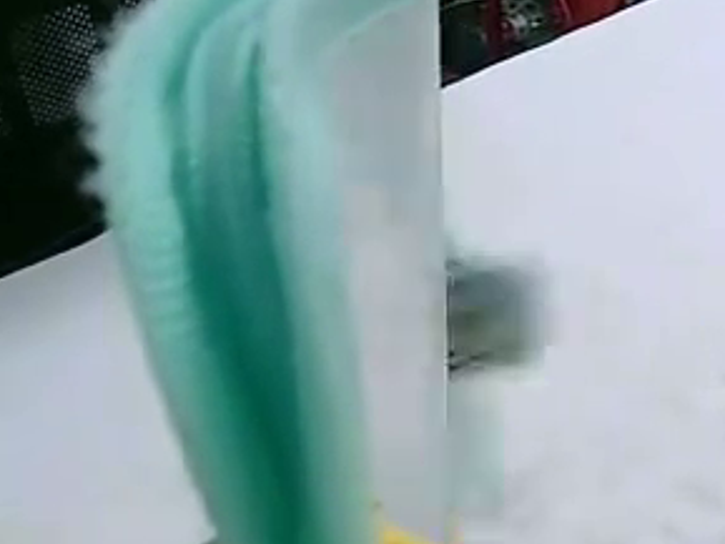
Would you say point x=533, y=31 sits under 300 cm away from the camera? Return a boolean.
true
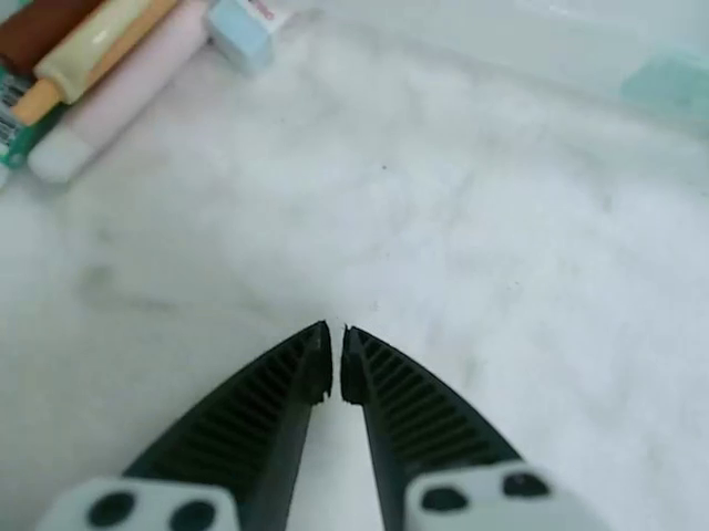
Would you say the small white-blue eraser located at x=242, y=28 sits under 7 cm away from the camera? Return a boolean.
false
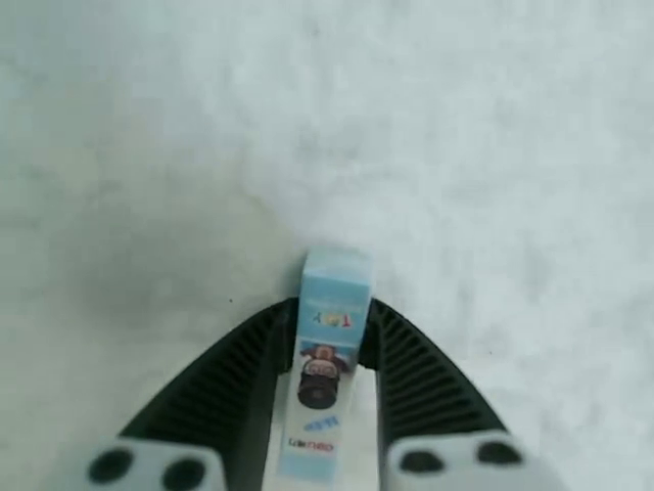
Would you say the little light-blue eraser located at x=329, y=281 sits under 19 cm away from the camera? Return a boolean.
true
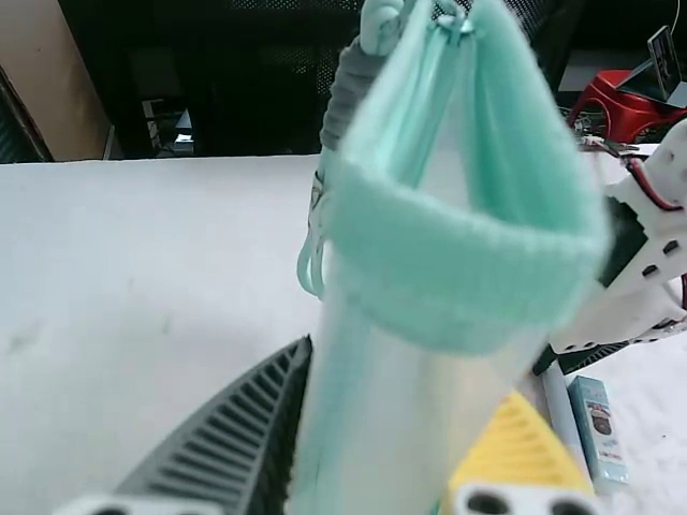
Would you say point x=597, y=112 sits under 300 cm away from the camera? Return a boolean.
true
